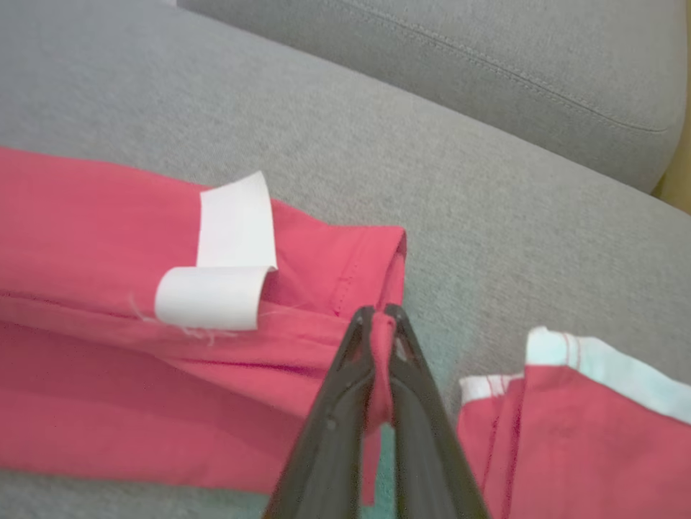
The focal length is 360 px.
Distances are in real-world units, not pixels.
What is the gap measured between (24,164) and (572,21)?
0.42 meters

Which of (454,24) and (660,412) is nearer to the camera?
(660,412)

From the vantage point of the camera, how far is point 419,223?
183mm

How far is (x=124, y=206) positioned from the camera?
14.3 centimetres

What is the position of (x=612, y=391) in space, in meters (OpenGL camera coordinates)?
(0.091, -0.045, -0.110)

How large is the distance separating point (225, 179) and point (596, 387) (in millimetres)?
179

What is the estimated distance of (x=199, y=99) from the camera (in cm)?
20.9

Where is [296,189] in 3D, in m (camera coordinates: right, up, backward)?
(-0.024, 0.035, -0.183)

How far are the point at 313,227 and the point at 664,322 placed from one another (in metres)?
0.20

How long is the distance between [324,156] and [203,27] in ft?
0.48

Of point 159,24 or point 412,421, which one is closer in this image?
point 412,421

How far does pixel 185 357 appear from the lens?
10.9 centimetres

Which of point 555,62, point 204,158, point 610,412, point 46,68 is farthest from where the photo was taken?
point 555,62

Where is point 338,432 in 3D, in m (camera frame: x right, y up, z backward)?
(-0.001, -0.032, -0.063)

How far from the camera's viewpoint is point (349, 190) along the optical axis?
187mm

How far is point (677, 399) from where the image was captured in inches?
4.31

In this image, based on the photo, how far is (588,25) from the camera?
32.5 centimetres

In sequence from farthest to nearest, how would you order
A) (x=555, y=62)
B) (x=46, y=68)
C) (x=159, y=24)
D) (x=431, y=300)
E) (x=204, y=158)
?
1. (x=555, y=62)
2. (x=159, y=24)
3. (x=46, y=68)
4. (x=204, y=158)
5. (x=431, y=300)

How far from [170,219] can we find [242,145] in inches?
2.79

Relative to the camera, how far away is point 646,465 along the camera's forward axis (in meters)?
0.10

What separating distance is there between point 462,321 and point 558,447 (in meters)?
0.07

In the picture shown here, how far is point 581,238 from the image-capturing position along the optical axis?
7.75 inches

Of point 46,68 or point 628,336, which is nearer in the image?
point 628,336
